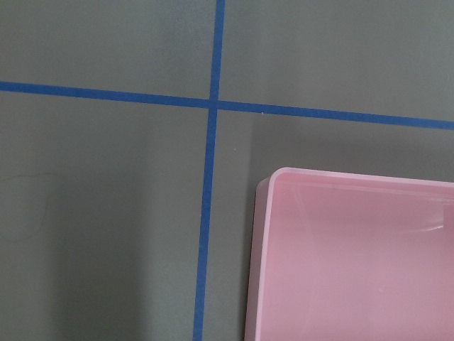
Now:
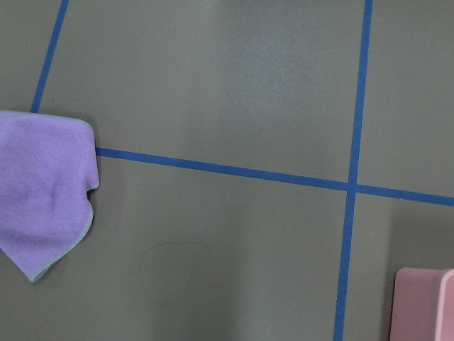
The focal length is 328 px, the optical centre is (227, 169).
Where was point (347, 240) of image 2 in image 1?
[209, 158]
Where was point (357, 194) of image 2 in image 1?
[219, 111]
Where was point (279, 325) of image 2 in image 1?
[144, 248]
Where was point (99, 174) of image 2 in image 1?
out of view
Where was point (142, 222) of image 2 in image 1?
out of view
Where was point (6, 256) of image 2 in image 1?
out of view
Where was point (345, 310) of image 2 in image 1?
[209, 226]
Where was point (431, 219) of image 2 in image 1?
[291, 131]
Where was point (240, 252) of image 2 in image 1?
[99, 179]
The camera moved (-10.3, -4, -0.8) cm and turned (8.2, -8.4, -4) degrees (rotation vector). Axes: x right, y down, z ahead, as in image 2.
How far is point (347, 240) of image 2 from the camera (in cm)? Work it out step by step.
In image 1: (209, 158)
Lens distortion: small
With the camera's turn undone = (209, 158) rotated by (-8.2, 8.4, 4) degrees = (256, 206)
Shift in x = 256 - 347 = -91 px
Pixels from centre = 256 - 227 = 29 px
Depth = (focal length * move right - pixels from centre * move ahead) / shift = (328 * (-10.3) - 29 * (-0.8)) / (-91) = (-3378.4 - (-23.2)) / (-91) = -3355.2 / (-91) = 36.9 cm
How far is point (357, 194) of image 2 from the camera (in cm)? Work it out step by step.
In image 1: (219, 111)
Lens distortion: small
With the camera's turn undone = (219, 111) rotated by (-8.2, 8.4, 4) degrees = (270, 160)
Shift in x = 270 - 357 = -87 px
Pixels from centre = 270 - 227 = 43 px
Depth = (focal length * move right - pixels from centre * move ahead) / shift = (328 * (-10.3) - 43 * (-0.8)) / (-87) = (-3378.4 - (-34.4)) / (-87) = -3344 / (-87) = 38.4 cm
